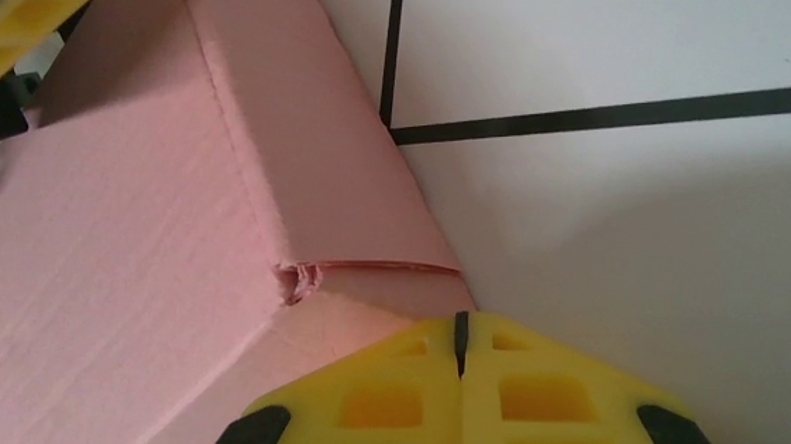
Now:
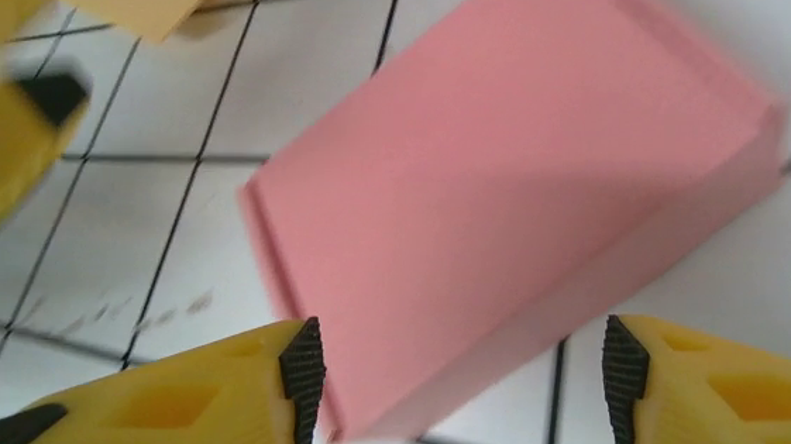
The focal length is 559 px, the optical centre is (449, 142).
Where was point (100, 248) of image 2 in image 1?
out of view
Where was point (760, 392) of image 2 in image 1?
on the gripper
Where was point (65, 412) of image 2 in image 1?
on the gripper
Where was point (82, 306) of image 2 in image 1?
out of view
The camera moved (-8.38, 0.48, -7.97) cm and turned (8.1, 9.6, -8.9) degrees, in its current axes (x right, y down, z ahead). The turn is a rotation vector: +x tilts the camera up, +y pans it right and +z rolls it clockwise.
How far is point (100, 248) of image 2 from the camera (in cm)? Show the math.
Same point in image 1: out of view, so can't triangulate
Depth by eye ~ 29.5 cm
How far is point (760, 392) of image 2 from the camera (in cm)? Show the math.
Same point in image 1: it moves with the camera, so can't triangulate
Depth by eye ~ 7.0 cm
